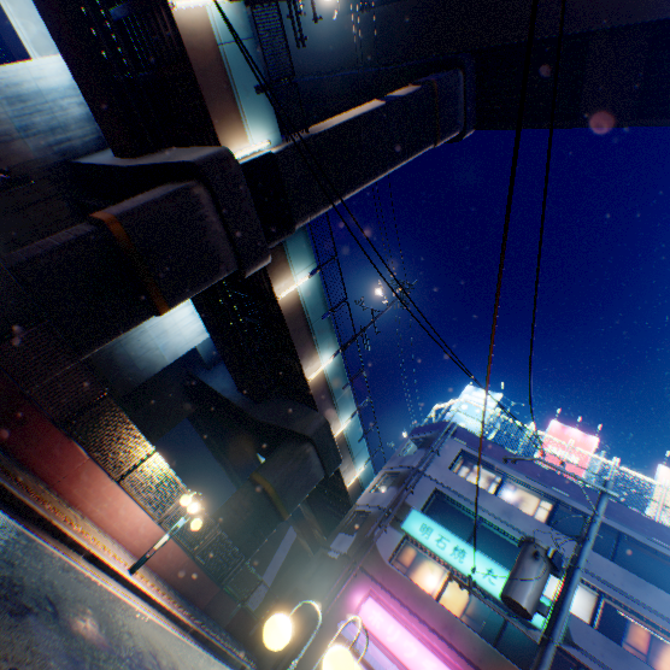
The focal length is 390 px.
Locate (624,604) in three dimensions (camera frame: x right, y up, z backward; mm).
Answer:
(12234, -11299, -16303)

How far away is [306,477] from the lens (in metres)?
21.0

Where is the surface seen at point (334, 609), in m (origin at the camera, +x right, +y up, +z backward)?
(0.02, -12.72, -18.59)

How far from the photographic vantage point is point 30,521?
801 centimetres

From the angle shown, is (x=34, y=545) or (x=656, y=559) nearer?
(x=34, y=545)

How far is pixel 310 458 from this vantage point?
67.9 feet

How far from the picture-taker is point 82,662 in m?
5.77

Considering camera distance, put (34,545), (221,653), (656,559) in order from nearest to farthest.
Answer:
(34,545) < (221,653) < (656,559)

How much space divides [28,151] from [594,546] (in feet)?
101

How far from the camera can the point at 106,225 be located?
34.7ft

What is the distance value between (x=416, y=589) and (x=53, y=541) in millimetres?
15849

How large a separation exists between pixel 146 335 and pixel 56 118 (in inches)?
429

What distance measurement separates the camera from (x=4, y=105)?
49.7ft

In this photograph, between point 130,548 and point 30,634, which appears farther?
point 130,548

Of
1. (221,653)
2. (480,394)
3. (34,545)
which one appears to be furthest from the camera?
(480,394)

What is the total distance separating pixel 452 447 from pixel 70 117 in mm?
25511

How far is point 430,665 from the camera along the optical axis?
53.6 feet

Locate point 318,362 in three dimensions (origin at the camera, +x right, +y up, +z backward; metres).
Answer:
(-0.80, -1.34, -19.94)

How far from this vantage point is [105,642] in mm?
6881

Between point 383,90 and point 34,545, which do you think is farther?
point 383,90

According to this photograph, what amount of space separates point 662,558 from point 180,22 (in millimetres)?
27972

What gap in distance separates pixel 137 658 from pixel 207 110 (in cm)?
1390

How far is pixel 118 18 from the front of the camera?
39.6ft
